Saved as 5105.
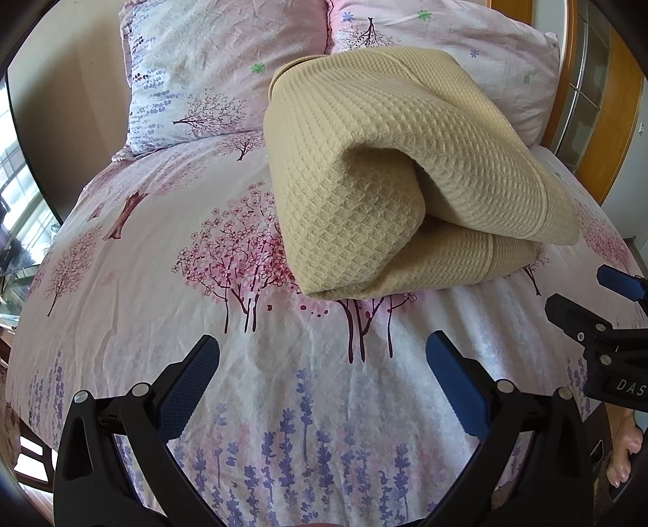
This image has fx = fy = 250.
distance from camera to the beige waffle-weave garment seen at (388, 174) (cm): 10.2
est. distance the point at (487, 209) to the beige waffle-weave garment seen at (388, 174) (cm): 5.9
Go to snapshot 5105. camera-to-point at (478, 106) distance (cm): 17.9
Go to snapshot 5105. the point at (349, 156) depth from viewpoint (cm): 9.4
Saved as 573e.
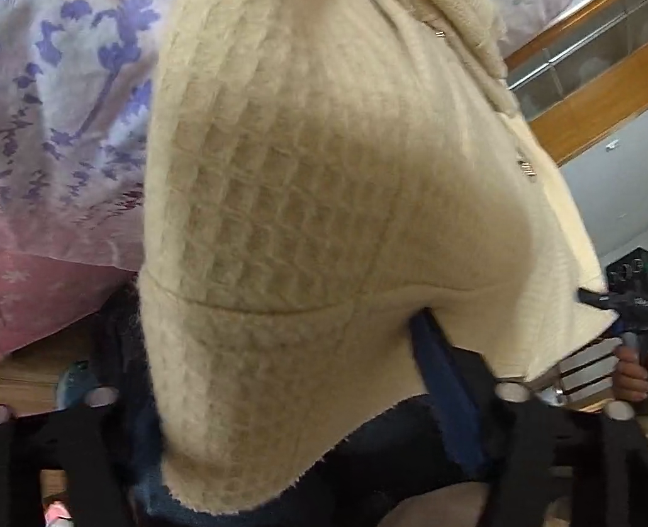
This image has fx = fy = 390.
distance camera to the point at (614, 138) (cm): 153.1
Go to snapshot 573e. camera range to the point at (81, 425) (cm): 6.7
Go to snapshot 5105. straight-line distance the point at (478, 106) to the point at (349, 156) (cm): 20.6
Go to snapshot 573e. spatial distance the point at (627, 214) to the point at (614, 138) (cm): 122.7
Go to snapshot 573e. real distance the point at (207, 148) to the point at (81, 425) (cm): 6.5
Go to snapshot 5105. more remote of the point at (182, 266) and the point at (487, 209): point at (182, 266)
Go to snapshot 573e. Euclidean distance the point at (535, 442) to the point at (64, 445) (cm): 9.5
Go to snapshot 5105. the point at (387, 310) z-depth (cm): 18.5
